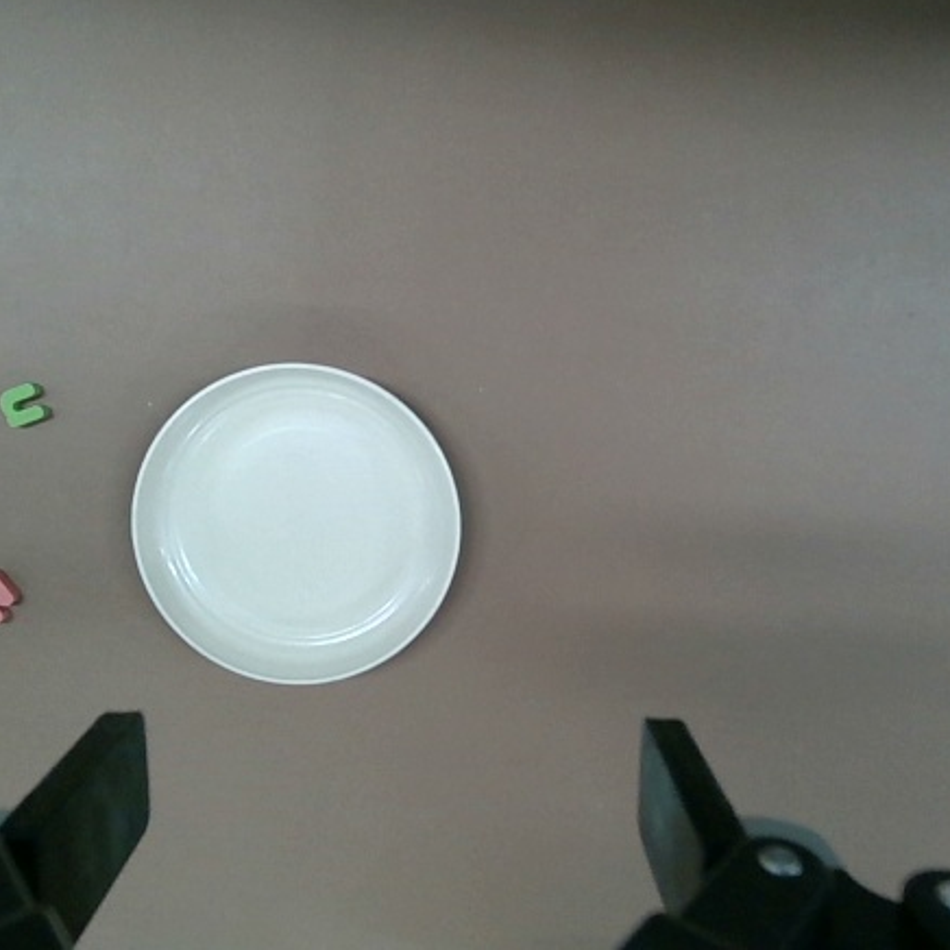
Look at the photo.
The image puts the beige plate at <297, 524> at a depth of 53.0 centimetres.
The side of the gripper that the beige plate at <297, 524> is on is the left.
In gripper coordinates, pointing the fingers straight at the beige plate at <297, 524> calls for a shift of 8.6 centimetres left and 4.1 centimetres down.
